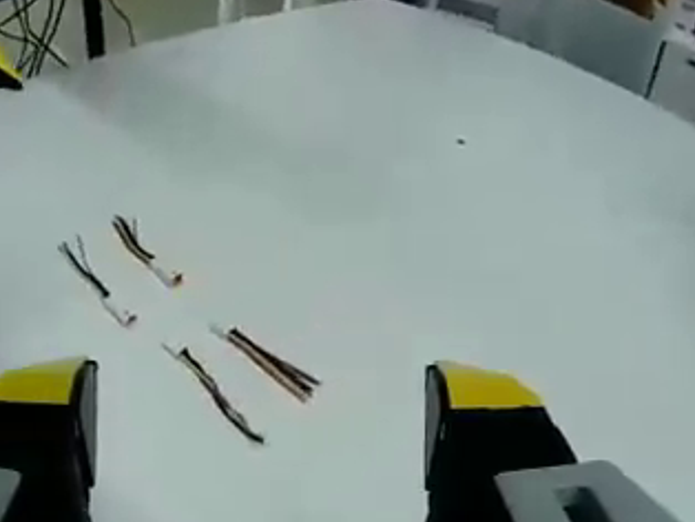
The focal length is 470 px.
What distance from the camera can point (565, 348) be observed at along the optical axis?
0.339 m

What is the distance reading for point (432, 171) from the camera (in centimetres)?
49.2

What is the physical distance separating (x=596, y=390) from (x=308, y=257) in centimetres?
25.2

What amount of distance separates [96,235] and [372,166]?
0.279m

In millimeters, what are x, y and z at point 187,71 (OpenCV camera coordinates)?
(-221, -263, 588)

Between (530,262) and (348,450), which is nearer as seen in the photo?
(348,450)

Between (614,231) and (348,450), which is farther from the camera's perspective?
(614,231)

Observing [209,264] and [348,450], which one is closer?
[348,450]

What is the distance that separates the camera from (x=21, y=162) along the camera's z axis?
0.379m

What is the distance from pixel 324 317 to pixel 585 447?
0.695ft

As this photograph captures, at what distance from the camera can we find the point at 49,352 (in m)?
0.253

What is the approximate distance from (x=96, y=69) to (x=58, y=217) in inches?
13.65

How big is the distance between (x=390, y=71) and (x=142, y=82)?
381 mm

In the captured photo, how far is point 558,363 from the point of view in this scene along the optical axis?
0.326m

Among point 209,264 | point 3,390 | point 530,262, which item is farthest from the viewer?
point 530,262

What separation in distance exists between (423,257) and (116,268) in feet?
0.802

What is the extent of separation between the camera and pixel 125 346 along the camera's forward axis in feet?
0.898

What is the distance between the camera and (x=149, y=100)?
0.509 m

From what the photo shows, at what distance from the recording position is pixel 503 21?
1.168 meters

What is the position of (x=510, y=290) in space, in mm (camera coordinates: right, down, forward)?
(136, 29, 376)

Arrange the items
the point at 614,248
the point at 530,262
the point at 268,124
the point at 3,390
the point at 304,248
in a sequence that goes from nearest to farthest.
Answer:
the point at 3,390 < the point at 304,248 < the point at 530,262 < the point at 614,248 < the point at 268,124

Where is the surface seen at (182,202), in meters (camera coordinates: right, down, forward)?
(-0.142, -0.049, 0.385)

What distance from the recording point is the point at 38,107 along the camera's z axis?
461 mm
